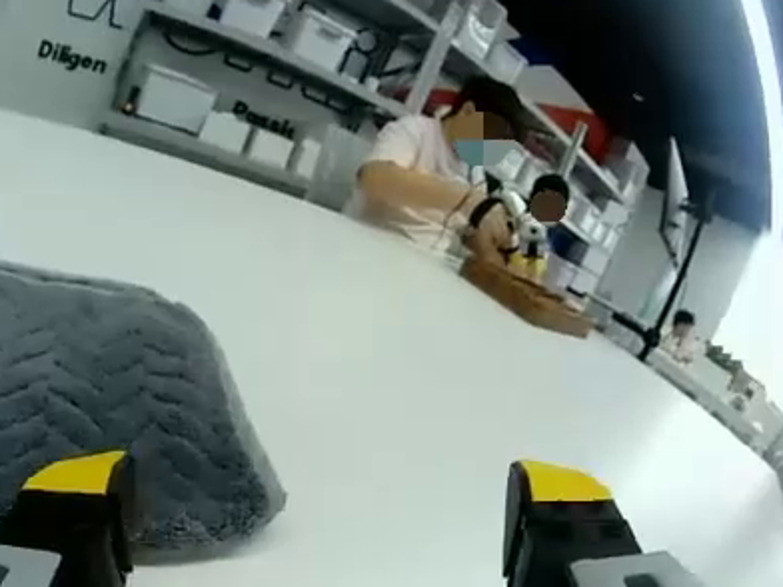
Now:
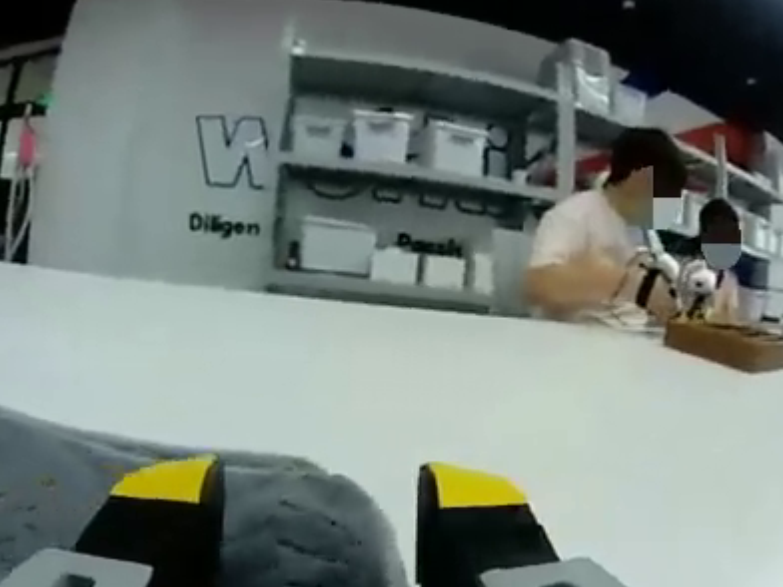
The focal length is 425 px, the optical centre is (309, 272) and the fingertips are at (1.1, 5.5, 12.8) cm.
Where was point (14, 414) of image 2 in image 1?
out of view
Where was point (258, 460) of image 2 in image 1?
[117, 286]
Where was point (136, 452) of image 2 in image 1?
[24, 274]
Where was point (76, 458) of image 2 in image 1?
out of view
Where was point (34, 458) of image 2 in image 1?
out of view
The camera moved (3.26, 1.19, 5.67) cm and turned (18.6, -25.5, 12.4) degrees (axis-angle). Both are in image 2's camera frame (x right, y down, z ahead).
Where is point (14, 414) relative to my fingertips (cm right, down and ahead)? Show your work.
Same point in image 1: out of view, so can't triangulate
Depth by eye: about 18.7 cm
Right of the camera: about -16.6 cm
Down from the camera: about 8.0 cm
From the fingertips = (right, down, depth) - fingertips = (-16.6, 8.0, 18.7) - (1.1, 5.5, 12.8) = (-17.7, 2.5, 5.9) cm
Between the fingers? no
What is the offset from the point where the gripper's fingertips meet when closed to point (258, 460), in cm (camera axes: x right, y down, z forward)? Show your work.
Same point in image 1: (117, 286)
Lens distortion: too large to triangulate
Depth by eye: about 19.3 cm
Right of the camera: about -2.5 cm
Down from the camera: about 9.2 cm
From the fingertips = (right, down, depth) - fingertips = (-2.5, 9.2, 19.3) - (1.1, 5.5, 12.8) = (-3.6, 3.7, 6.5) cm
Between the fingers? no
